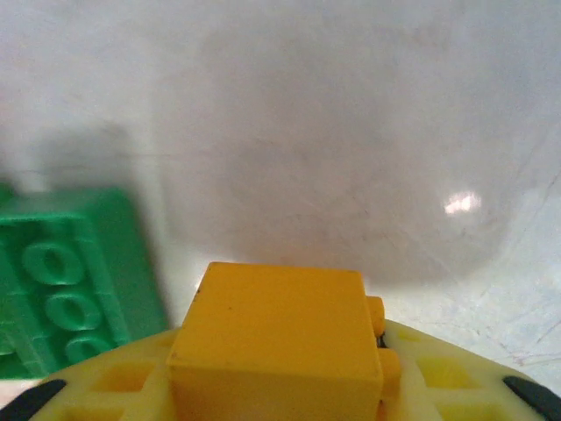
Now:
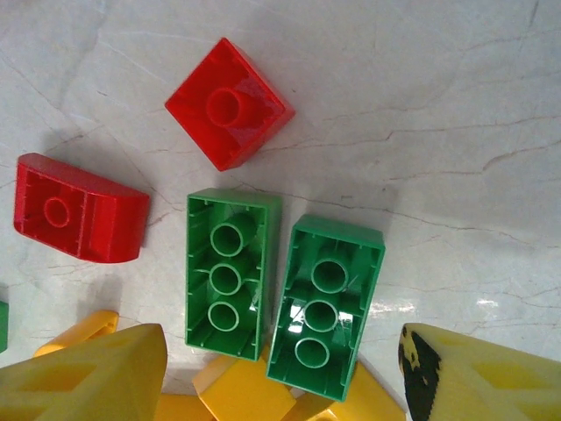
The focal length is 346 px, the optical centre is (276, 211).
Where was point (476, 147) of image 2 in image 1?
[179, 35]
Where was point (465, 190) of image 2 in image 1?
[194, 100]
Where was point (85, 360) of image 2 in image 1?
on the gripper
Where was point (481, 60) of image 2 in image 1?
out of view
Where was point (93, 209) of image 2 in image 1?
out of view
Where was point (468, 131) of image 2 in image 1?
[159, 15]
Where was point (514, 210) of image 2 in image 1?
[260, 106]
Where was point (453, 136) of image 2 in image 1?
[146, 29]
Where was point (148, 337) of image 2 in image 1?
on the gripper
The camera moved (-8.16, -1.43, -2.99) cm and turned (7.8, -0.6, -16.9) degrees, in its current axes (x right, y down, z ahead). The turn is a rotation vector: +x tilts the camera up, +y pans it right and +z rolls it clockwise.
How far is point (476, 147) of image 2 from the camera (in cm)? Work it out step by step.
Match in image 1: (179, 35)
Lens distortion: small
Corrected for the turn = (179, 35) rotated by (-7.8, 0.6, 16.9) degrees = (234, 72)
Parallax in x = 234 - 476 = -242 px
Pixels from centre = 234 - 276 = -42 px
Depth = (focal length · move right - pixels from centre · move ahead) / parallax = (346 · (-8.16) - (-42) · (-2.99)) / (-242) = (-2823.36 - 125.58) / (-242) = -2948.94 / (-242) = 12.2 cm
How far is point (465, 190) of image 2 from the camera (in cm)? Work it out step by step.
Match in image 1: (194, 100)
Lens distortion: small
Corrected for the turn = (194, 100) rotated by (-7.8, 0.6, 16.9) degrees = (228, 132)
Parallax in x = 228 - 465 = -237 px
Pixels from centre = 228 - 276 = -48 px
Depth = (focal length · move right - pixels from centre · move ahead) / parallax = (346 · (-8.16) - (-48) · (-2.99)) / (-237) = (-2823.36 - 143.52) / (-237) = -2966.88 / (-237) = 12.5 cm
